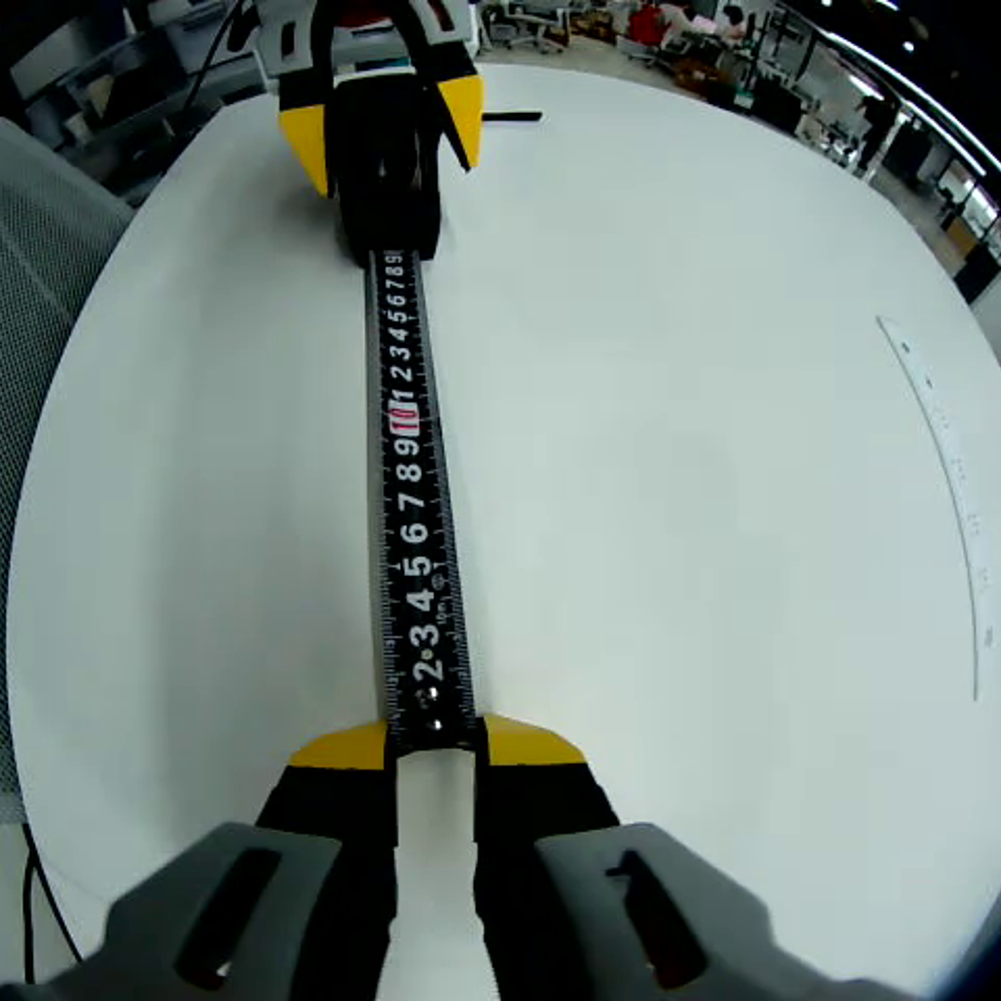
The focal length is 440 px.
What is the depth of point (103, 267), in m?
0.21
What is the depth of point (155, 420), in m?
0.16
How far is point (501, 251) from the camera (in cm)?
18.5
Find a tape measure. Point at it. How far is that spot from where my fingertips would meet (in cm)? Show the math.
Where the fingertips would meet: at (454, 717), depth ≈ 12.5 cm
Tape measure: at (422, 624), depth ≈ 11.9 cm
Ahead = object depth - fingertip depth = 11.9 - 12.5 = -0.6 cm
Right of the fingertips ≈ -0.9 cm
Down from the fingertips ≈ -3.2 cm
Distance = sqrt(ahead^2 + right^2 + down^2) = sqrt((-0.6)^2 + (-0.9)^2 + (-3.2)^2) = 3.4 cm
